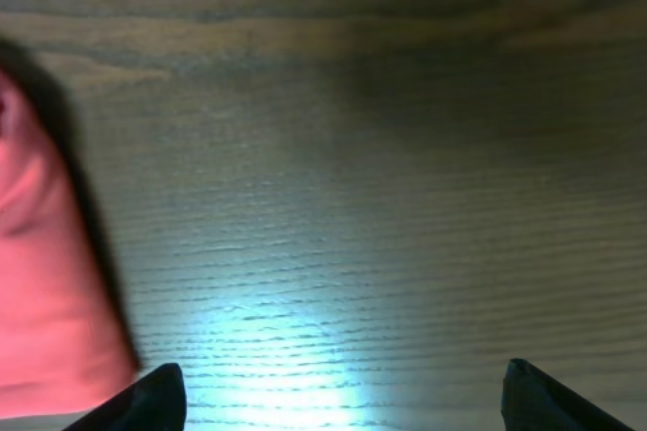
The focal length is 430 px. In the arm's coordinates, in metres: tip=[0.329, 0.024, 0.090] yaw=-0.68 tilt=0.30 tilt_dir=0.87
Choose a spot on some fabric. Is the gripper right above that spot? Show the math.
Fabric: at (26, 351)
Spot straight below the gripper: (340, 287)
Gap right in the picture ~ -0.143 m
Gap up in the picture ~ -0.030 m
Picture right, in the arm's axes = (cos(yaw), sin(yaw)) = (cos(-0.68), sin(-0.68)) = (0.778, -0.629)
Picture up, in the arm's axes = (-sin(yaw), cos(yaw)) = (0.629, 0.778)
Move = gap right * picture right + gap up * picture up = -0.143 * (0.778, -0.629) + (-0.030) * (0.629, 0.778) = (-0.130, 0.067) m
Goal = tip + move = (0.329, 0.024) + (-0.130, 0.067) = (0.199, 0.091) m
Length of the move = sqrt((-0.130)**2 + 0.067**2) = 0.146 m
Lined up (within 0.02 m)? 0.146 >= 0.02, so no
